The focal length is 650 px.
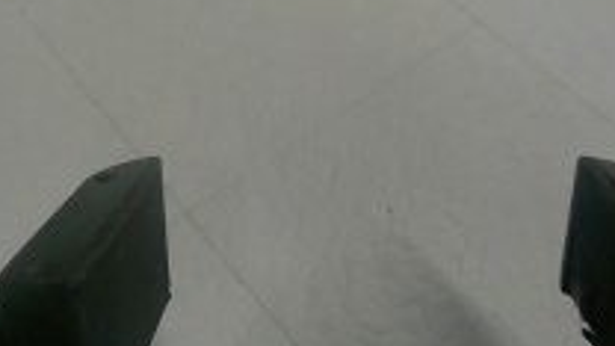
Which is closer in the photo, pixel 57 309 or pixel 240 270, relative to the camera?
pixel 57 309

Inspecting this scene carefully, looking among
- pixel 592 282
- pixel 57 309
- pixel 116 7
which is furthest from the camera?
pixel 116 7

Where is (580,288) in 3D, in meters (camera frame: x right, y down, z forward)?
(0.040, 0.017, 0.094)

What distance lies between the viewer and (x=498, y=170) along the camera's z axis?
145mm

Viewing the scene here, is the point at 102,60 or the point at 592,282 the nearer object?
the point at 592,282

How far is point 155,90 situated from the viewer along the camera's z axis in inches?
6.05

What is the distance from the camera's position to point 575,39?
16.8cm

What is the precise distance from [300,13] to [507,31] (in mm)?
55

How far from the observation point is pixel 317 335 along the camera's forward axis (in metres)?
0.123

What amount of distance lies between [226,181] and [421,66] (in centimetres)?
5.8

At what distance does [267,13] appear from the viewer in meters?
0.169

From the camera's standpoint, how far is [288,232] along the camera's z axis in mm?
135

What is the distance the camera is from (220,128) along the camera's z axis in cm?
14.9

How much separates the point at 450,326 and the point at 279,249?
0.122 feet

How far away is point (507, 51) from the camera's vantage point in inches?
6.48

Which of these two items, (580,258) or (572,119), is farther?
(572,119)

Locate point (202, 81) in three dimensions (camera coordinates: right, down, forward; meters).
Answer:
(-0.025, -0.022, 0.156)

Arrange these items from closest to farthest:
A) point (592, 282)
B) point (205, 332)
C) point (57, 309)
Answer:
1. point (57, 309)
2. point (592, 282)
3. point (205, 332)

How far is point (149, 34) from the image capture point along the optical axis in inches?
6.43

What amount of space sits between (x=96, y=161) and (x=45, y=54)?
0.036 m

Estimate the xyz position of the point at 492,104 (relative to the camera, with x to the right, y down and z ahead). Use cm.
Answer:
(4.5, -1.6, 15.5)

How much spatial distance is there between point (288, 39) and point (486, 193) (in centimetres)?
6.3
